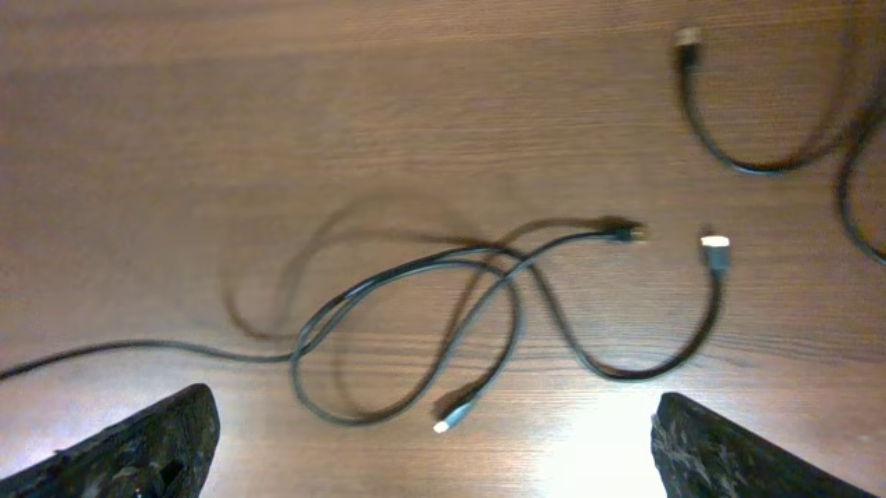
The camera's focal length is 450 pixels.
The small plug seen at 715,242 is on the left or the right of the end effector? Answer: right
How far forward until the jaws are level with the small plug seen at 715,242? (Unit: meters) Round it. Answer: 0.26
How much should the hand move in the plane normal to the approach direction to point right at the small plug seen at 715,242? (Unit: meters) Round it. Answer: right 0.22, down 0.08
